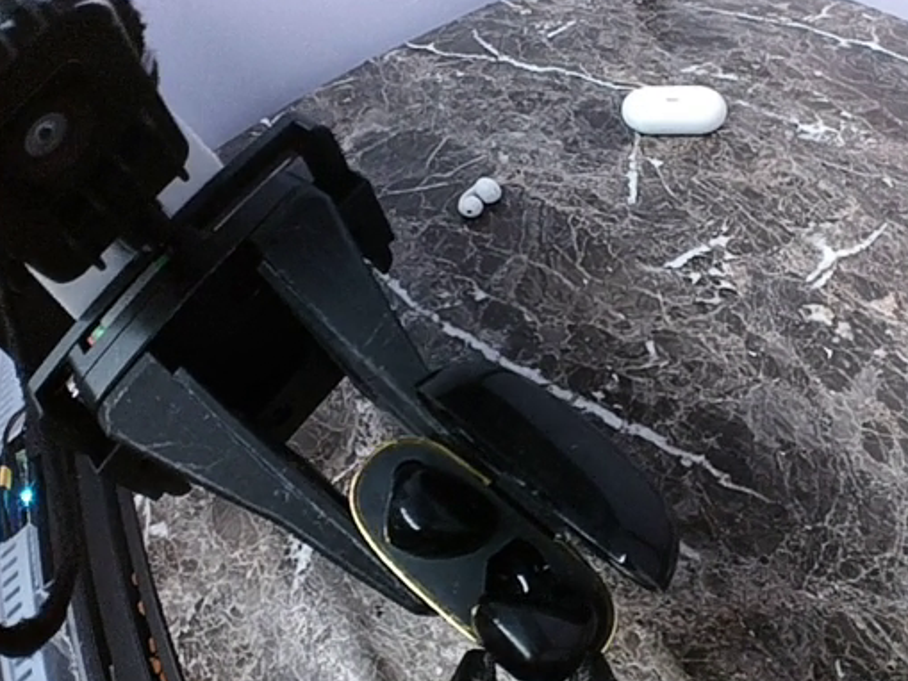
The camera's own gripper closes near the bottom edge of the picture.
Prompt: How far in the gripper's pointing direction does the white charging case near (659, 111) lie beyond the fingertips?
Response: 33 centimetres

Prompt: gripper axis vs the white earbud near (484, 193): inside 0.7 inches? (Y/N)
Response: N

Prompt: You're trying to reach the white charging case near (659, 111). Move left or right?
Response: right

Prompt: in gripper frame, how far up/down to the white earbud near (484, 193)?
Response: up 3 centimetres

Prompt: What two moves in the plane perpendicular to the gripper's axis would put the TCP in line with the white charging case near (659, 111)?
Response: right 8 centimetres and up 8 centimetres

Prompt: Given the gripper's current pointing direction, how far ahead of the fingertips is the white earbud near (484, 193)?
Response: 30 centimetres

